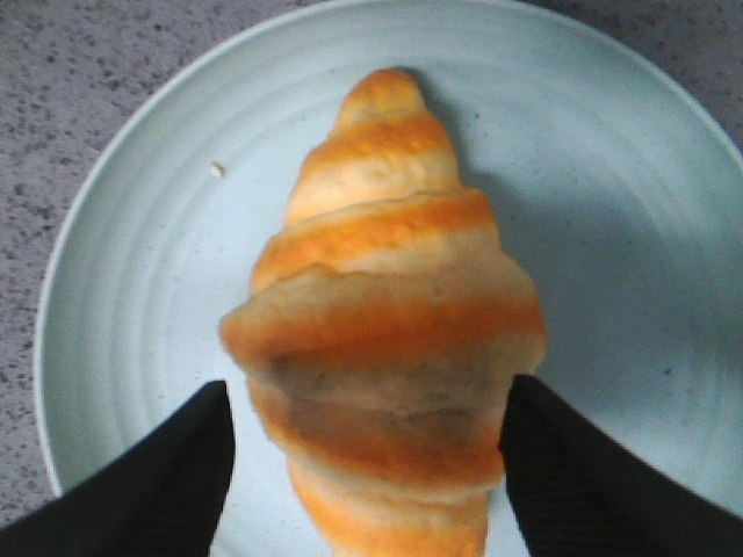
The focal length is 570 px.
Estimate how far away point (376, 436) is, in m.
0.130
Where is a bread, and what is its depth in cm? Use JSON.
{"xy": [388, 324], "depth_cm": 12.6}
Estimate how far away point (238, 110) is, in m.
0.163
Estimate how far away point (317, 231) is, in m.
0.139
